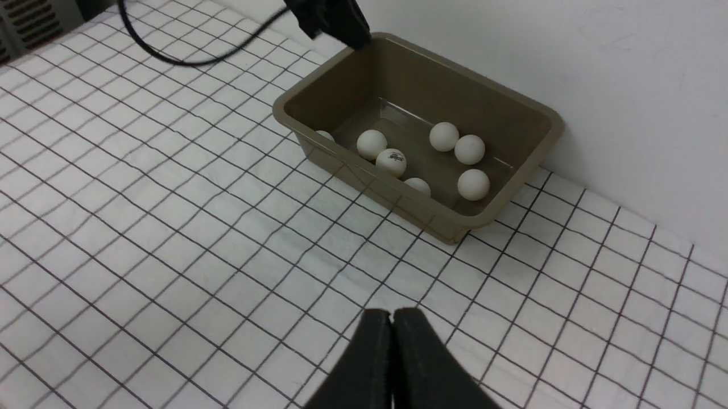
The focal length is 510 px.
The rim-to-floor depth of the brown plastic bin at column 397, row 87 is 9.8 centimeters.
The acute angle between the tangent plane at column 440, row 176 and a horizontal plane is 2°.
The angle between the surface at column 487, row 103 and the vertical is 3°.
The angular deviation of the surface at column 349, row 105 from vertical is 12°.
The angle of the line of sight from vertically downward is 41°.
